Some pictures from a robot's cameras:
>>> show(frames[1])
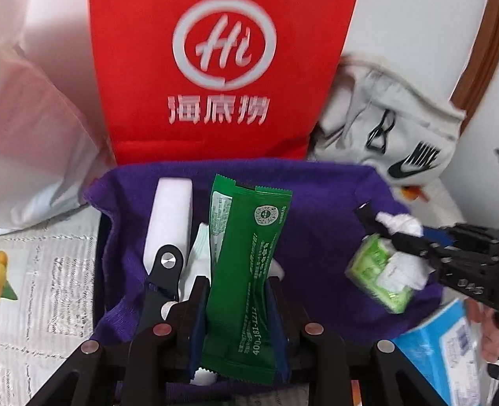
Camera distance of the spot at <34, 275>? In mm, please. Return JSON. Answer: {"answer_mm": 158}
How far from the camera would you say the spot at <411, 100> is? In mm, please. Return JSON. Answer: {"answer_mm": 257}
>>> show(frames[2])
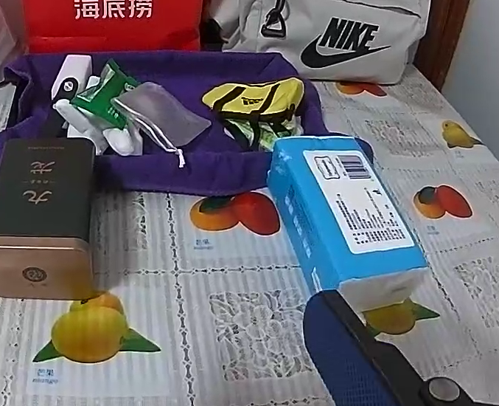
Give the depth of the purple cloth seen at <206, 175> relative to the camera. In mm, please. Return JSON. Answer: {"answer_mm": 410}
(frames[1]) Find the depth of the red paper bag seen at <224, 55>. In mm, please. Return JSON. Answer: {"answer_mm": 174}
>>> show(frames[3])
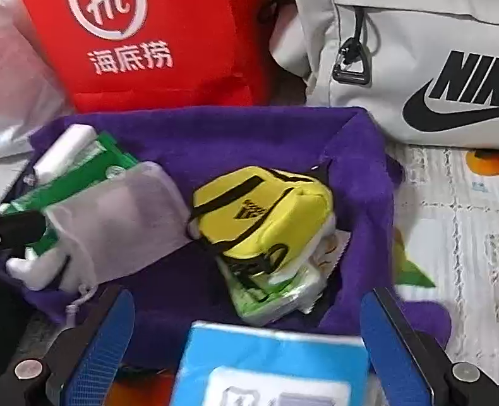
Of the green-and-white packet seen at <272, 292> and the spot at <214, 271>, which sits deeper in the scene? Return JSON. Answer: {"answer": "spot at <214, 271>"}
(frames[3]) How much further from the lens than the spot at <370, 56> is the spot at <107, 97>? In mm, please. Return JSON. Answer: {"answer_mm": 108}
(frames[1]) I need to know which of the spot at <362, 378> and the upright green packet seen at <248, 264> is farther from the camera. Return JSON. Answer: {"answer": "upright green packet seen at <248, 264>"}
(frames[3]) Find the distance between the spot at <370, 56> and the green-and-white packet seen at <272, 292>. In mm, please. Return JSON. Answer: {"answer_mm": 199}
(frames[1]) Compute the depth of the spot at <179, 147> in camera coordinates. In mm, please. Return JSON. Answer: {"answer_mm": 241}
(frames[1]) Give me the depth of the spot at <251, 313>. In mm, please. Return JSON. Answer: {"answer_mm": 103}
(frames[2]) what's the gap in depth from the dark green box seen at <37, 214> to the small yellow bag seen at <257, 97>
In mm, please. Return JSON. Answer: {"answer_mm": 203}
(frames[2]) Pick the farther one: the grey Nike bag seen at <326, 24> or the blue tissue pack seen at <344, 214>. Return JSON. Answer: {"answer": "grey Nike bag"}
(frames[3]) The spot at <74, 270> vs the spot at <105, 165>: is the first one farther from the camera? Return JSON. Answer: {"answer": false}
